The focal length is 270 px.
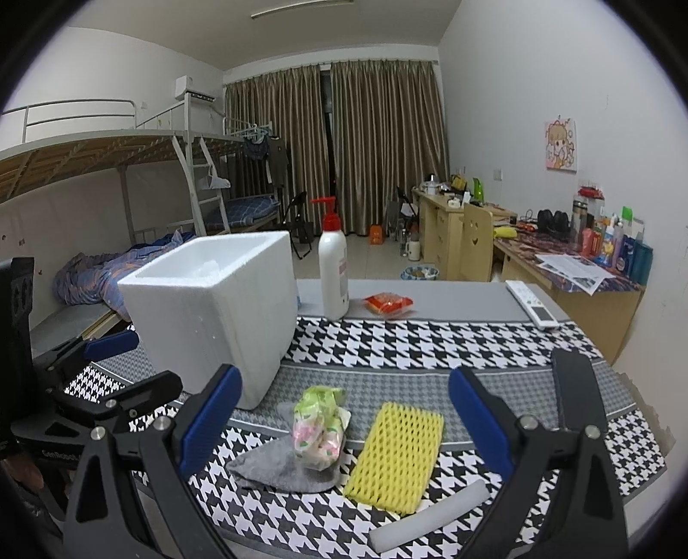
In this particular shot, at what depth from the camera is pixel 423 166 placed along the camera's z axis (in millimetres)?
3380

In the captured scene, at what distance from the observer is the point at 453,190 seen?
261.7cm

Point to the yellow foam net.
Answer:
(398, 456)

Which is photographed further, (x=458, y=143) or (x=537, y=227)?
(x=458, y=143)

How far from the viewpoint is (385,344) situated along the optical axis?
14.98 inches

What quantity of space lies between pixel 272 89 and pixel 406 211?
281.6 cm

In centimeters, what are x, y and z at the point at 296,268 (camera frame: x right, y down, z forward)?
(-51.5, -26.8, 281.2)

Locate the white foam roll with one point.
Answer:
(430,518)

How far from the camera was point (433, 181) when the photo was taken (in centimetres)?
299.4

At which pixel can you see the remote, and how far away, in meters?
(531, 303), 0.416 meters

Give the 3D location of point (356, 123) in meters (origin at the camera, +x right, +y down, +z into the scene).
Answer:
(0.177, -2.418, 3.198)

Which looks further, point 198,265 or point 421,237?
point 421,237

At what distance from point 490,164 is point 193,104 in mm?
3804

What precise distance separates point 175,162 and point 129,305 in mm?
3380

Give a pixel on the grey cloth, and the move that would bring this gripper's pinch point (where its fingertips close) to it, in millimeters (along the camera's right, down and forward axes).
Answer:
(280, 467), offset (-57, 116, 60)

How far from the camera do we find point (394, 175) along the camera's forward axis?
3.489 metres

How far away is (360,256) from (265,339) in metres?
2.798

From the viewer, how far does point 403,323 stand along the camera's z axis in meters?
0.426

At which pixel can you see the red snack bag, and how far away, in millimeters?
[388, 303], 441 millimeters

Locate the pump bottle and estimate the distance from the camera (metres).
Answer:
(333, 275), 0.411 metres

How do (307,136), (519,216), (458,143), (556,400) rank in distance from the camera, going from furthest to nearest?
(307,136), (458,143), (519,216), (556,400)

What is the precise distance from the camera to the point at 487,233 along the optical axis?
0.958 metres

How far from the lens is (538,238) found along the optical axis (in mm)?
939
